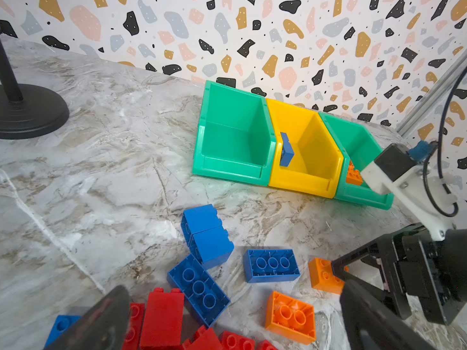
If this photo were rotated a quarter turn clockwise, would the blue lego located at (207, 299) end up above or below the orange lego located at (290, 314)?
above

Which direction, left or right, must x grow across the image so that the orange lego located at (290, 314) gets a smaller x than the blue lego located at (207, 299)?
left

